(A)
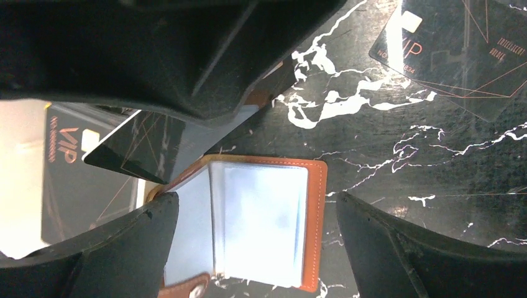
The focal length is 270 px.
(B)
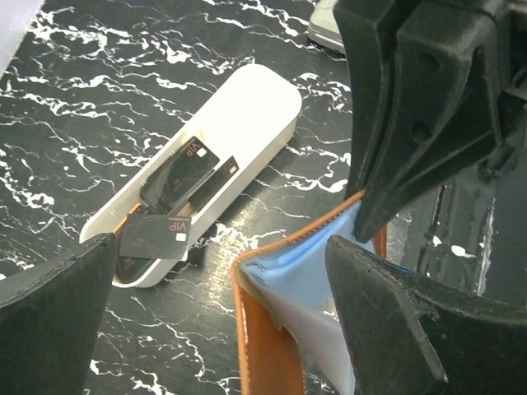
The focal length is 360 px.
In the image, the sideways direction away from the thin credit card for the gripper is right.
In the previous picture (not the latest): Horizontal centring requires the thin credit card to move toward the left.
